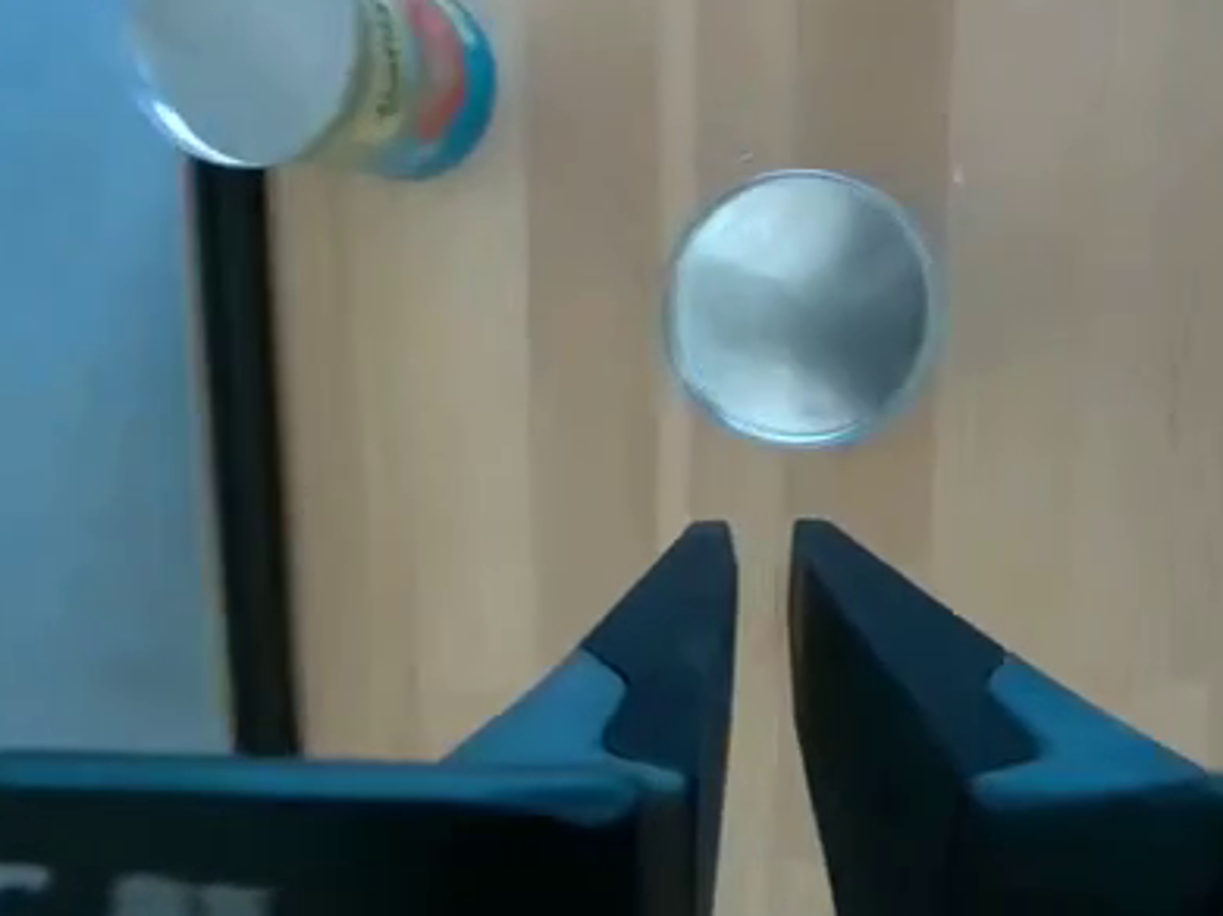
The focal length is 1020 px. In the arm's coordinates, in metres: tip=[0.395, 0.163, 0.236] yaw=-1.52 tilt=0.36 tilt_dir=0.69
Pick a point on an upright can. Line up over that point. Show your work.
Upright can: at (807, 308)
Spot straight below the gripper: (833, 429)
Gap right in the image ≈ -0.006 m
Gap up in the image ≈ 0.029 m
Image right, in the arm's axes = (cos(yaw), sin(yaw)) = (cos(-1.52), sin(-1.52)) = (0.051, -0.999)
Image up, in the arm's axes = (-sin(yaw), cos(yaw)) = (0.999, 0.051)
Move = gap right × image right + gap up × image up = -0.006 × (0.051, -0.999) + 0.029 × (0.999, 0.051) = (0.029, 0.007) m
Target = tip + move = (0.395, 0.163) + (0.029, 0.007) = (0.424, 0.170) m
Distance to move = √(0.029² + 0.007²) = 0.030 m
Lined up before moving (within 0.02 m)? 0.030 ≥ 0.02, so no
